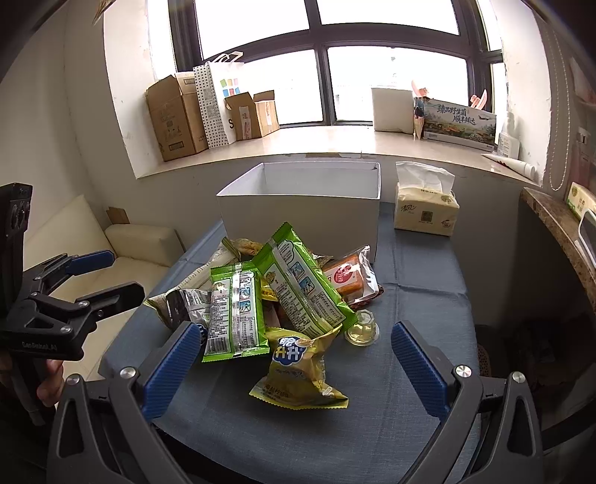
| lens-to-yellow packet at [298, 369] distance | 20.0 cm |
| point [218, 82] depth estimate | 70.9 cm |
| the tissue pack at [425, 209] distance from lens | 39.4 cm |
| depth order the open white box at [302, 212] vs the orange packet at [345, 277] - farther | the open white box |
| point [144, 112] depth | 72.3 cm |
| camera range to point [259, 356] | 27.8 cm |
